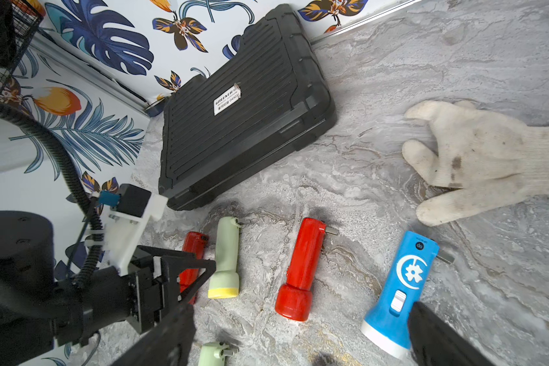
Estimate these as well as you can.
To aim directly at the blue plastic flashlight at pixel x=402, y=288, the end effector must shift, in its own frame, down.
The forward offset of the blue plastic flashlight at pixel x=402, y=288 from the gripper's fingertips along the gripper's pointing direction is 0.10 m.
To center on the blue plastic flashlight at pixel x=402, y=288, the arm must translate right.
